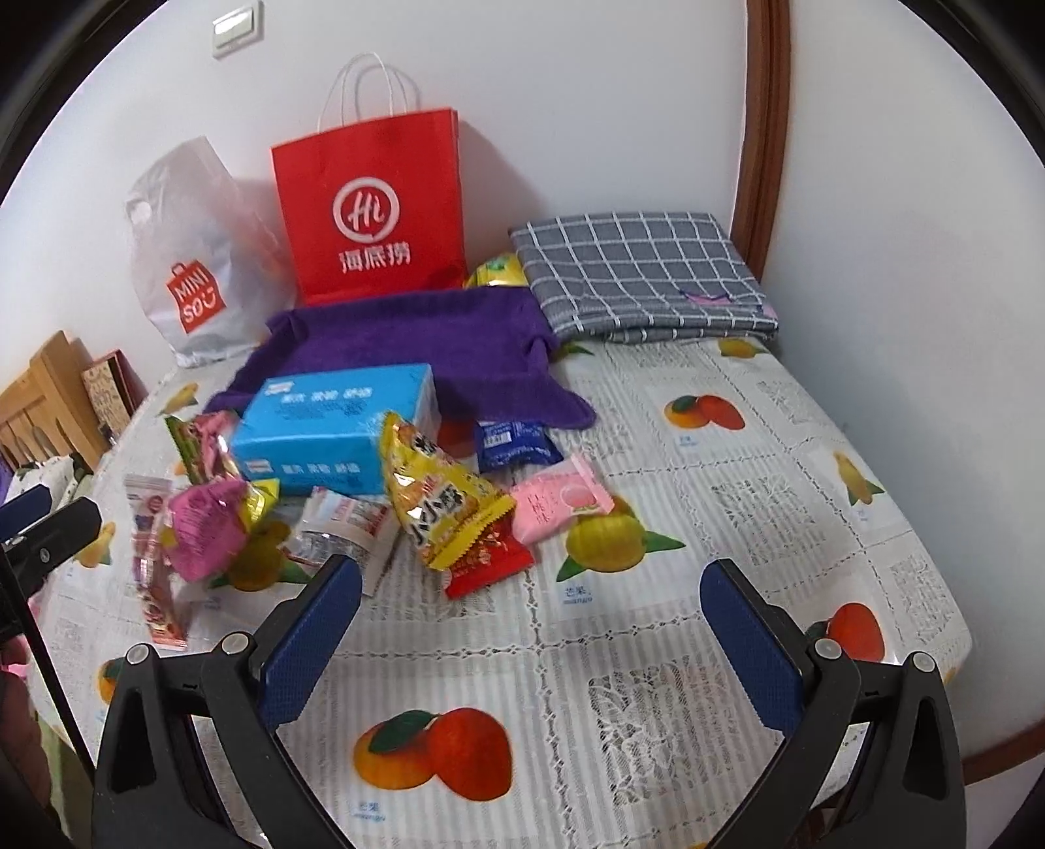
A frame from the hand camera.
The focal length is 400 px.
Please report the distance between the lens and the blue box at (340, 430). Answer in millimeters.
The blue box at (340, 430) sits about 249 millimeters away.
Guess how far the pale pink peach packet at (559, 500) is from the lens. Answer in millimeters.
253 millimeters, roughly.
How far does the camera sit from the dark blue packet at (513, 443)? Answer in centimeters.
29.8 centimeters.
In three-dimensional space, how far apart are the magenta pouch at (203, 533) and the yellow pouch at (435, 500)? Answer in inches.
About 6.3 inches, straight-line.
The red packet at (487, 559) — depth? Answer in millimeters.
Estimated at 230 millimeters.
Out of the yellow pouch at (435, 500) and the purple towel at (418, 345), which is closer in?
Looks like the yellow pouch.
